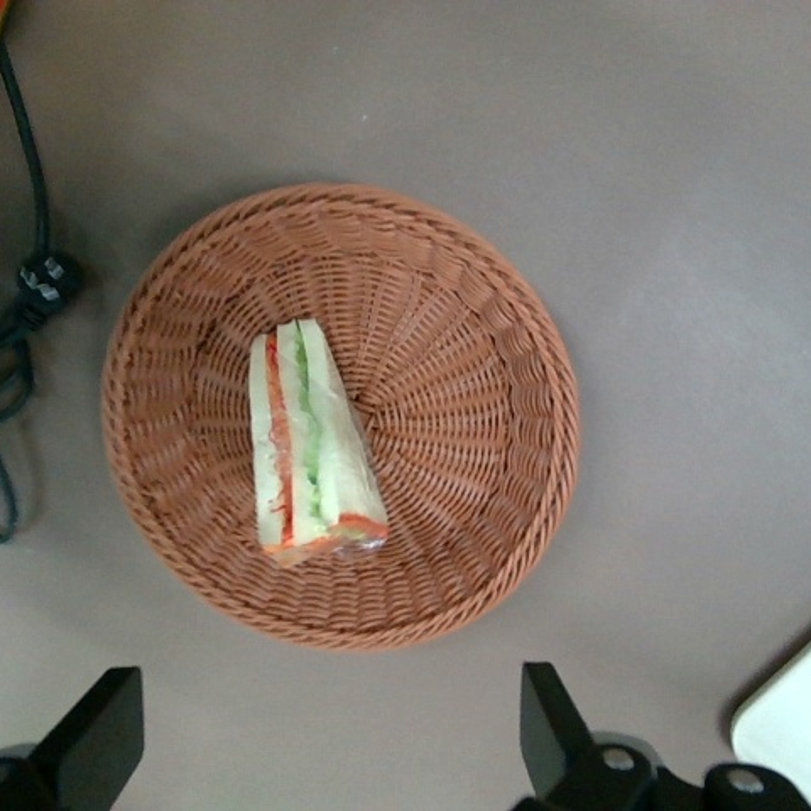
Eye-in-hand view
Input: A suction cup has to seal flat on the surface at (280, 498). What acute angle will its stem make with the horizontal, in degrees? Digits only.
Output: 47
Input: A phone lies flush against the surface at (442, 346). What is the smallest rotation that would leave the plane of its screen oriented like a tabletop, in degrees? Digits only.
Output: 5
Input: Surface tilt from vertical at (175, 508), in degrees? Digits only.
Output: 31
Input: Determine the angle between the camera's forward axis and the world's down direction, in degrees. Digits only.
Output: 15
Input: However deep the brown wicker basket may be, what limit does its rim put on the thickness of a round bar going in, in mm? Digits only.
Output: 274
